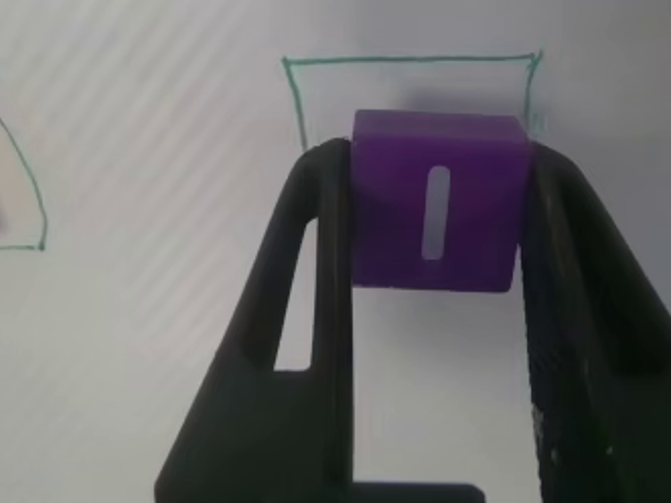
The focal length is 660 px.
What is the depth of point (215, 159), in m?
0.146
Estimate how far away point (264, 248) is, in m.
0.100
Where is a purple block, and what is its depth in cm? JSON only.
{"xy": [436, 163], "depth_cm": 10.9}
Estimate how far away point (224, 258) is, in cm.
15.7
